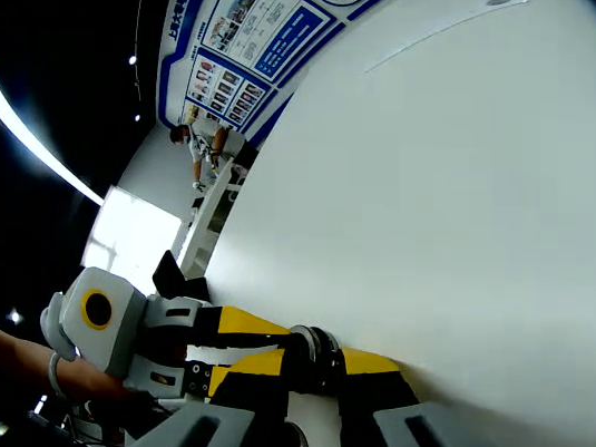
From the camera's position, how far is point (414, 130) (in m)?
0.155

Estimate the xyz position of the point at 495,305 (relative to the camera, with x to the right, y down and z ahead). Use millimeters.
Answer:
(78, 31, 65)

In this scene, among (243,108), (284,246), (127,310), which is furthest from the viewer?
(243,108)

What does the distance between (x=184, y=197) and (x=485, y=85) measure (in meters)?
4.475

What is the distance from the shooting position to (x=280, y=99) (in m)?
2.602

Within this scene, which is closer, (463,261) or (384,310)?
(463,261)

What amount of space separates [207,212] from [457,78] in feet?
6.426

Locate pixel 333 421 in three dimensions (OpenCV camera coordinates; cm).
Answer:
(1.8, 11.0, 9.6)

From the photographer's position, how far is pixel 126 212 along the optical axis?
346.4 cm

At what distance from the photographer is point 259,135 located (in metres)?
3.389

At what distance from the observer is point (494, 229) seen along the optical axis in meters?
0.079

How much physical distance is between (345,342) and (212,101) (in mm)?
3572

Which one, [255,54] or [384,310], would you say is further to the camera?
[255,54]

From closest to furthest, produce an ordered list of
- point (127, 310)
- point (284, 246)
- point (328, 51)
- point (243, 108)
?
point (127, 310), point (284, 246), point (328, 51), point (243, 108)

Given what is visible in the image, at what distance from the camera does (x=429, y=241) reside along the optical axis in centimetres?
10.8

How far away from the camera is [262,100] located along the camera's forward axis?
8.852 feet

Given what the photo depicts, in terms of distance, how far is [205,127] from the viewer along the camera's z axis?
2.025m

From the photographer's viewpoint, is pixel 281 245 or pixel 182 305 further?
pixel 281 245

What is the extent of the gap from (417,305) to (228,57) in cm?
290.4

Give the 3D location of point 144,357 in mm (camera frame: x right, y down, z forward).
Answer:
(-117, 95, 126)

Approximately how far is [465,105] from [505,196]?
84 mm

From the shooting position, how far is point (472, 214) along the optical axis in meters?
0.091

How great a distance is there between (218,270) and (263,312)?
266 mm
